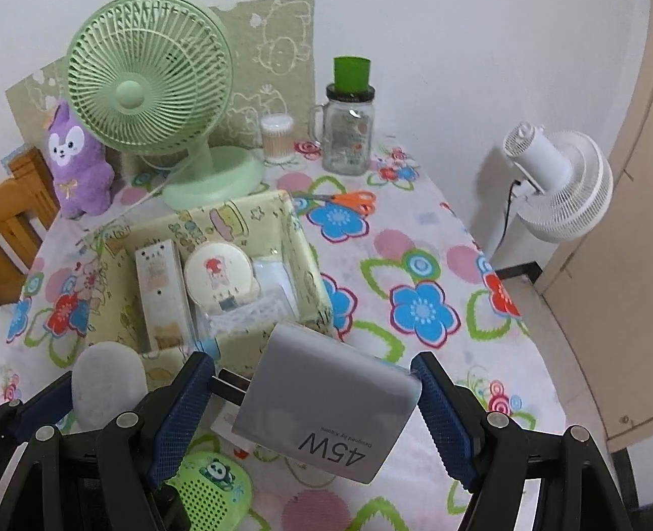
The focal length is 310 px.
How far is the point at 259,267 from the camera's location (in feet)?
1.154

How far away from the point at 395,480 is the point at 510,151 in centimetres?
64.4

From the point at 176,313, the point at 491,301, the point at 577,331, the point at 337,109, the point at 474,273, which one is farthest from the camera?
the point at 577,331

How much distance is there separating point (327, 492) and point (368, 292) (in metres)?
0.214

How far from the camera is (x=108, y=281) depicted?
240 mm

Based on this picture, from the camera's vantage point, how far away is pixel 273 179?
48.6 cm

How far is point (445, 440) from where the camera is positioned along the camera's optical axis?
3.05 inches

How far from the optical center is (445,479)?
215 millimetres

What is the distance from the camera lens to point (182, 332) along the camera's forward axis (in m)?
0.264

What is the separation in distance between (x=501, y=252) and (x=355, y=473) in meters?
1.257

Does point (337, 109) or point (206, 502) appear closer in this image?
point (206, 502)

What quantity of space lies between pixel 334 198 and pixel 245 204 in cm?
18.1

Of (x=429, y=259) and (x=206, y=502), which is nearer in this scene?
(x=206, y=502)

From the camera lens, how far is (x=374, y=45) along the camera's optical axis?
0.460m

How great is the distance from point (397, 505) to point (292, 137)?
523 mm

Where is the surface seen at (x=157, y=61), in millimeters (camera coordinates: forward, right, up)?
(225, -163, 204)

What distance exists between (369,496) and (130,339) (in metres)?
0.263

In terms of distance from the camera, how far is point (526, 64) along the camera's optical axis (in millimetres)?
512

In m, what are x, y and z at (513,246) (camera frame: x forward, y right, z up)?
(1.114, 0.771, 0.083)

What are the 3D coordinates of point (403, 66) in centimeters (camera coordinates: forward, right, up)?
(50.2, 15.3, 38.5)

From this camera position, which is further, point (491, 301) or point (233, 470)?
point (491, 301)

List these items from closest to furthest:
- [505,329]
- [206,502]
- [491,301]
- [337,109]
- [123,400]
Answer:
1. [123,400]
2. [206,502]
3. [505,329]
4. [491,301]
5. [337,109]

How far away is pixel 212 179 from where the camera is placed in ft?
1.473
